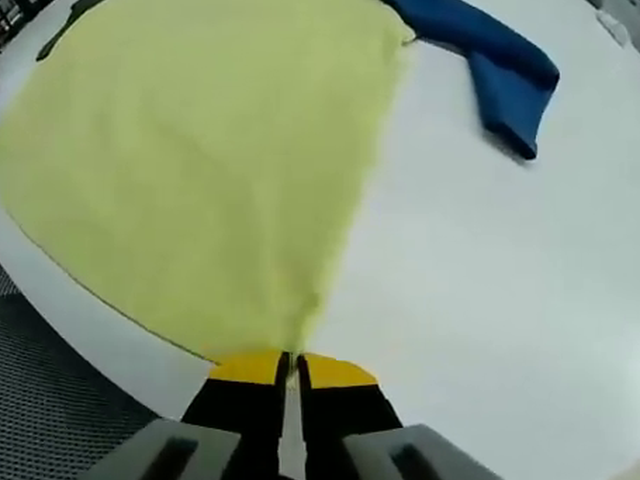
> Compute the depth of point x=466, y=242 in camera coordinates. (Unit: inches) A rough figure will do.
I'd estimate 6 in.
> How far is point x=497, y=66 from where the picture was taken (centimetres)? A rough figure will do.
20 cm or so.
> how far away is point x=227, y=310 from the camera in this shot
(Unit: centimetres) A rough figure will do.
Approximately 13 cm.
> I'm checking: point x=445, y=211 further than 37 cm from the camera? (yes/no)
No.
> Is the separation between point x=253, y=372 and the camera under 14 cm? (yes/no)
Yes.
